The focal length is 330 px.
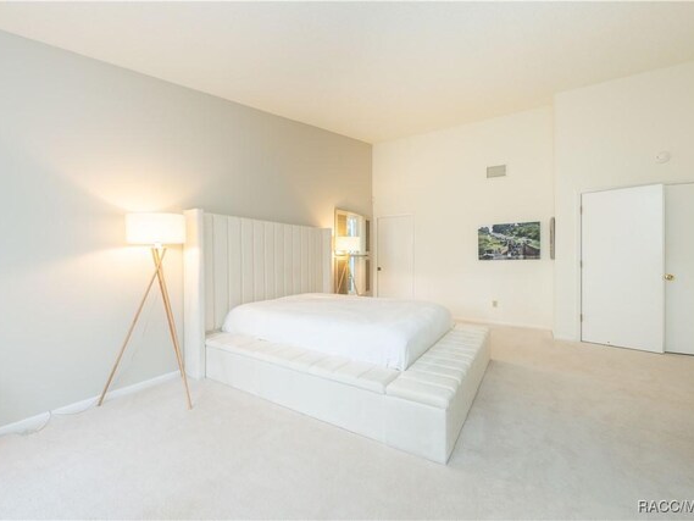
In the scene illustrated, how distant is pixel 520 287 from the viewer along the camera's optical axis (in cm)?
502

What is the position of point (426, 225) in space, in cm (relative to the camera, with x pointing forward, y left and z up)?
(577, -137, 62)

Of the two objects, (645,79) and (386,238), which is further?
(386,238)

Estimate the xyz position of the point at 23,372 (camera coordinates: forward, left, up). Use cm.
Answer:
(227, 231, -80)

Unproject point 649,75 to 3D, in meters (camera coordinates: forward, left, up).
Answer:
(3.76, -3.36, 2.07)

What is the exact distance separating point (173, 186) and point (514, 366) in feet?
12.5

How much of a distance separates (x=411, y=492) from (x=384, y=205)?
5.06 m

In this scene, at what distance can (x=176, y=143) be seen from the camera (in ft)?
10.4

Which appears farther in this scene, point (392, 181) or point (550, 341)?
point (392, 181)

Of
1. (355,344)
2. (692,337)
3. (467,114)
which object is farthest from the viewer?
(467,114)

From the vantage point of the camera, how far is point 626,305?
12.9 ft

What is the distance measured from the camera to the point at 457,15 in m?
2.56

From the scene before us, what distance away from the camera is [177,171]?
319 cm

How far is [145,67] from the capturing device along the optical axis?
2.89 meters

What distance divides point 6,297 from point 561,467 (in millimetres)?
3646

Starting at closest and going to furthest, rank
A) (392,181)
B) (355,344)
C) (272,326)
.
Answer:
(355,344) → (272,326) → (392,181)

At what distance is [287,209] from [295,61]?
1802 millimetres

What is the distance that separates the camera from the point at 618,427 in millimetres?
2203

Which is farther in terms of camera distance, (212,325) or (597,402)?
(212,325)

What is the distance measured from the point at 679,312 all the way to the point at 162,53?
583 cm

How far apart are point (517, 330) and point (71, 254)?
17.3 ft

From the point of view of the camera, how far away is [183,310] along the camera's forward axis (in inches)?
127

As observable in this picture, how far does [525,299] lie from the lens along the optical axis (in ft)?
16.4
